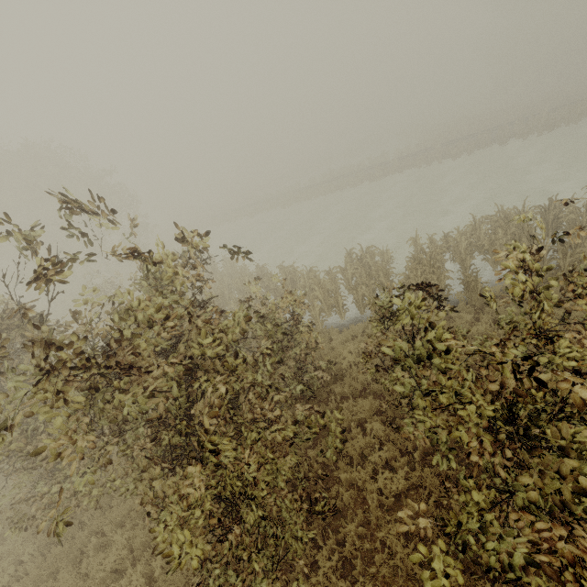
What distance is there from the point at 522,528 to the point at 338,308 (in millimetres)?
10139

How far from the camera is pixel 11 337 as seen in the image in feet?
21.2

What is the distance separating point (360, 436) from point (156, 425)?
4702mm

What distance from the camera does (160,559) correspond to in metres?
6.34

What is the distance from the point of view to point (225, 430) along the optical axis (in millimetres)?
4609

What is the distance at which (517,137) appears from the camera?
28109 millimetres

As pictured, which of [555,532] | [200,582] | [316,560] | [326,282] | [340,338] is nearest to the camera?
[555,532]

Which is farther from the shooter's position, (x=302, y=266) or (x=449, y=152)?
(x=449, y=152)

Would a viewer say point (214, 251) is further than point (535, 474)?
Yes

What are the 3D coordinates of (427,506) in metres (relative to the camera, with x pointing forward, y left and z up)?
(5.77, -2.64, -4.19)

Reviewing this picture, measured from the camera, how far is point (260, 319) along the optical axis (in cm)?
800

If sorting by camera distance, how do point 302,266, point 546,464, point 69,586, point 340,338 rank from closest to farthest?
point 546,464
point 69,586
point 340,338
point 302,266

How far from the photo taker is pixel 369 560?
5.55 meters

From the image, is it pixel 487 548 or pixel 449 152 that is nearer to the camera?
pixel 487 548

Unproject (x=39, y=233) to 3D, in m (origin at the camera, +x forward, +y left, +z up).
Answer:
(3.90, 3.37, 0.80)

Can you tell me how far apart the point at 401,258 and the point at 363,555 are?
46.0 ft

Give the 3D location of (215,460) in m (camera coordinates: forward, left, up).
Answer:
(3.21, 0.86, -1.83)

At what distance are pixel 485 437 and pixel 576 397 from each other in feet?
4.60

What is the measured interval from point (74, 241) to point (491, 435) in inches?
1325
